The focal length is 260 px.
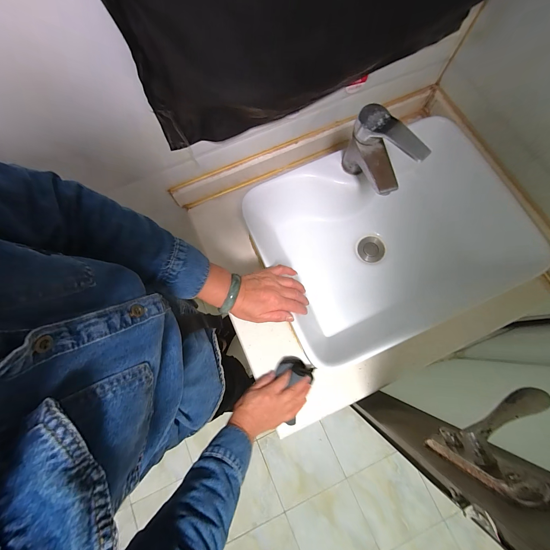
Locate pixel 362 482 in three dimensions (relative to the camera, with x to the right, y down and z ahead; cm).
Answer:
(38.1, 90.6, 111.7)

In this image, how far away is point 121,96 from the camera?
1.230 ft

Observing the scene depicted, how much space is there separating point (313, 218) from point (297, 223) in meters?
0.038

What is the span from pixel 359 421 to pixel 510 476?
1.067m

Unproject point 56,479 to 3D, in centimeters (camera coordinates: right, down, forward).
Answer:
(-11.9, 11.1, 14.1)

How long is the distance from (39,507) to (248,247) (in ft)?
1.695

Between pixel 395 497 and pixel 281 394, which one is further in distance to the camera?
pixel 395 497

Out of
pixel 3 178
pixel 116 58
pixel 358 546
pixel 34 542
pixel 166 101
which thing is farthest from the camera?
pixel 358 546

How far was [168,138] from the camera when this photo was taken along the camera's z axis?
1.551 ft

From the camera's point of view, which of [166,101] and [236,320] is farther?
[236,320]

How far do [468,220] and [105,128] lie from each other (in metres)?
0.715

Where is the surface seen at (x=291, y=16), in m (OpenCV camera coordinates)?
(0.024, -0.373, 0.375)

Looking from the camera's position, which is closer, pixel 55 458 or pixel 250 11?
pixel 55 458

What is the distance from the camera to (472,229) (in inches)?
21.93

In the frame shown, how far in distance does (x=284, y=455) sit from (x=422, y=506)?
614 mm

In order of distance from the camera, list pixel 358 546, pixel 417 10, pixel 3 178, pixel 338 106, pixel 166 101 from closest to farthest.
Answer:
pixel 3 178 → pixel 166 101 → pixel 417 10 → pixel 338 106 → pixel 358 546

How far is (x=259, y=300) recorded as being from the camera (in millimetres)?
410

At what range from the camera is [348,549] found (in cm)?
106.0

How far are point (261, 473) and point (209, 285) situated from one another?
1.117 meters

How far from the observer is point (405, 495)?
109.9 cm

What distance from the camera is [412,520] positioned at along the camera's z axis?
107.9 centimetres

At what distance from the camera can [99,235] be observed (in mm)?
294

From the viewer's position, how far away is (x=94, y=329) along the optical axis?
8.57 inches
